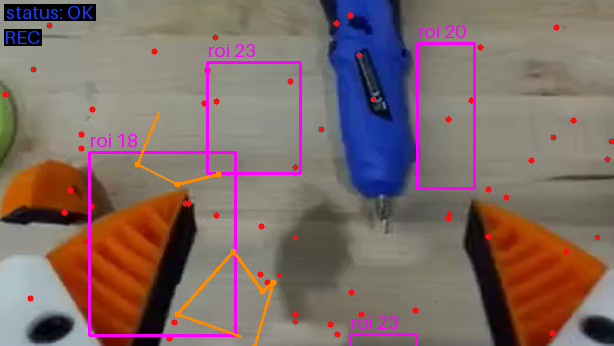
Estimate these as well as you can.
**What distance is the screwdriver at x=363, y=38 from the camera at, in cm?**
38.6 centimetres

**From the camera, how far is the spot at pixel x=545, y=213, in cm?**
40.2 centimetres

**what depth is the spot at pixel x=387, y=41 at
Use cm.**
38.7 centimetres

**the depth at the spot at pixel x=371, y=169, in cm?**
37.4 centimetres

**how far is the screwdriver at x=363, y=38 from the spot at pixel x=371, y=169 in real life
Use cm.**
8.9 centimetres

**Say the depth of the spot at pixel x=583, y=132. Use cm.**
40.7 centimetres

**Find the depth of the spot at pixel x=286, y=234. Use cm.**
41.4 centimetres

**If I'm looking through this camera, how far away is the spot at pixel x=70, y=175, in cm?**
40.8 centimetres

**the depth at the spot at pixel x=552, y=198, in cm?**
40.2 centimetres

